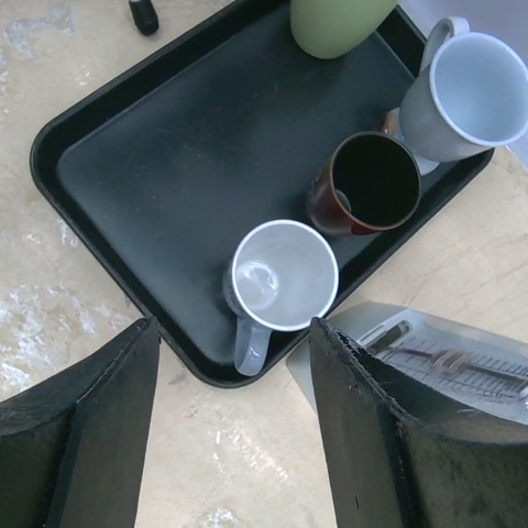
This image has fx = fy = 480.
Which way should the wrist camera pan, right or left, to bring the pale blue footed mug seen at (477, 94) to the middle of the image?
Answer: Right
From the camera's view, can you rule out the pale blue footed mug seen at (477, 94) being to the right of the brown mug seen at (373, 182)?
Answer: No
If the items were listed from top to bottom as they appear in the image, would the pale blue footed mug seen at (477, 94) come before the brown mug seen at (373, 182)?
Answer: Yes
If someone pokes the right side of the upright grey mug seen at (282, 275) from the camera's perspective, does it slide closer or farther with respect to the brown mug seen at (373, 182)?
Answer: Farther
